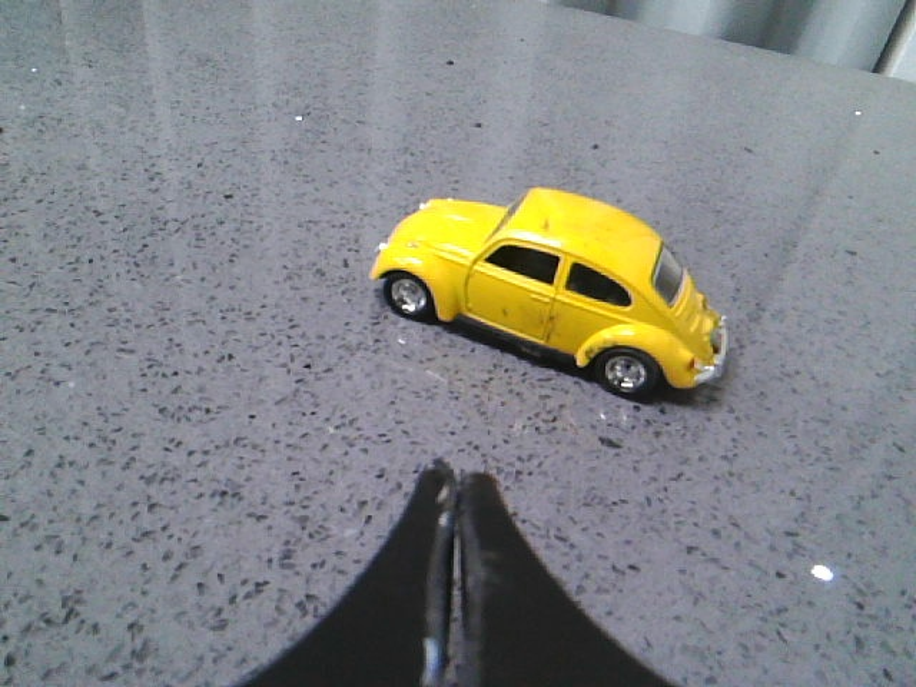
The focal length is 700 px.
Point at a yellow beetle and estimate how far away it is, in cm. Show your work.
Pixel: (561, 271)
Edge pixels: (401, 222), (726, 340)
Apparent size = sqrt((726 - 401)^2 + (340 - 222)^2) = 346 px
Actual size: about 10.5 cm
Depth = focal length * actual size / apparent size = 700 * 10.5 / 346 = 21.2 cm
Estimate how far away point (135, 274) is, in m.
0.217
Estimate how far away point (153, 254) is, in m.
0.227
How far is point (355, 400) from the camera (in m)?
0.189
